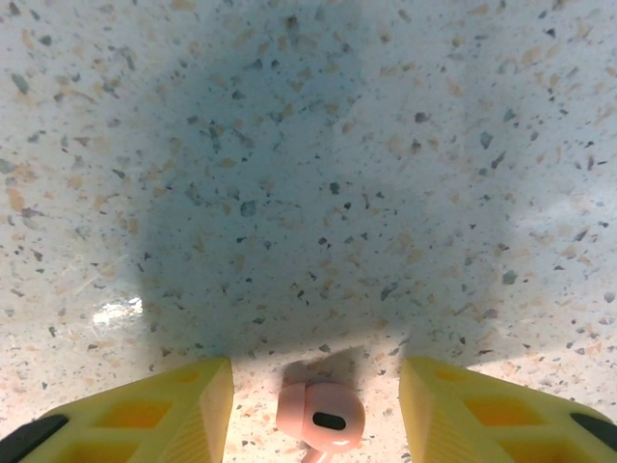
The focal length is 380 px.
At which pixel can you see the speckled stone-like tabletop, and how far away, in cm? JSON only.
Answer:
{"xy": [290, 146], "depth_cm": 7.2}

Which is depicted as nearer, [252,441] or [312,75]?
[312,75]

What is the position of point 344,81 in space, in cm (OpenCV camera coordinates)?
(0.6, -2.8, 6.8)

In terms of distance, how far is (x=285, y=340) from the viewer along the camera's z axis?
0.089 meters

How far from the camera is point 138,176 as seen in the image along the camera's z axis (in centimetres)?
7.2

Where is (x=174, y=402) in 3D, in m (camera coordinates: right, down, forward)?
(-0.025, 0.031, 0.069)

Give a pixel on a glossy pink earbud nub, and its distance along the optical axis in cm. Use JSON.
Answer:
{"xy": [321, 418], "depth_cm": 8.9}

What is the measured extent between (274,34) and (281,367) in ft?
0.238

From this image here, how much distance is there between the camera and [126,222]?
75 millimetres

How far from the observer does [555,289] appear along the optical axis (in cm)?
8.9

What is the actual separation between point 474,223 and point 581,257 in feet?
0.094

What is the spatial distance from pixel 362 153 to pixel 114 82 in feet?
0.152

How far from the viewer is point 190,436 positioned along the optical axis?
66 mm

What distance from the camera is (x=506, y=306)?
9.0 centimetres

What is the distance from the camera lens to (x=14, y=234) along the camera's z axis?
7.5 cm

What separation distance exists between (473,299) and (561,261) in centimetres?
2.2

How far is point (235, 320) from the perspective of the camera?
0.086m

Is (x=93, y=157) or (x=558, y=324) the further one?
(x=558, y=324)
